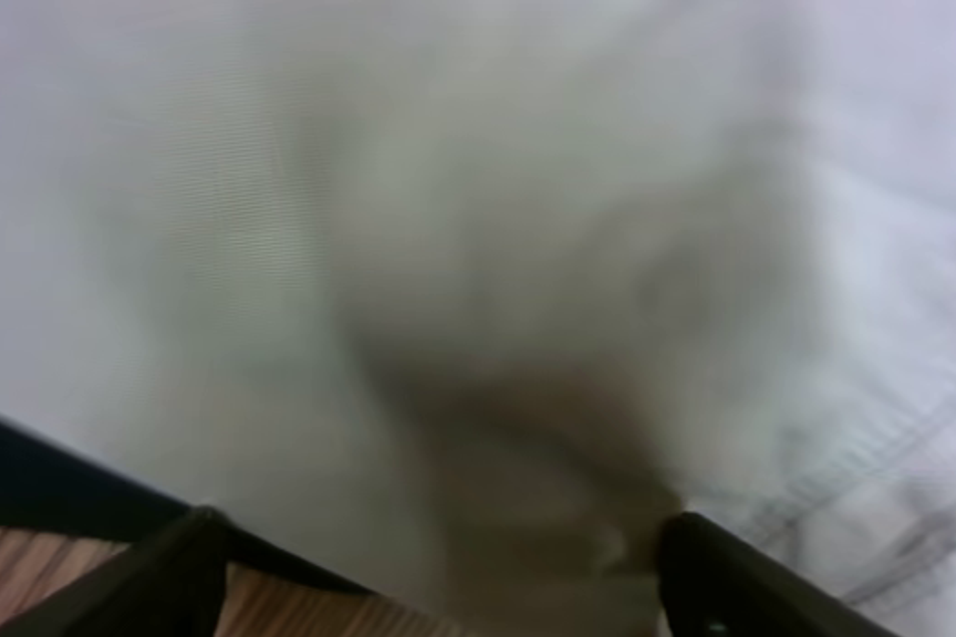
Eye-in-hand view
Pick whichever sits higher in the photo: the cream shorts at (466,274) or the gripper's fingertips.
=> In the photo, the cream shorts at (466,274) appears higher than the gripper's fingertips.
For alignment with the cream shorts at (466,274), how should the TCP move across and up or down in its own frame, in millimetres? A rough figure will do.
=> It's 4 millimeters right and 37 millimeters up.
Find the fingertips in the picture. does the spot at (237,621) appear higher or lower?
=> The spot at (237,621) is lower in the picture.
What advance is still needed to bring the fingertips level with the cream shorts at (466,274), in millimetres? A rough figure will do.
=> Roughly 24 millimeters ahead of the tips.
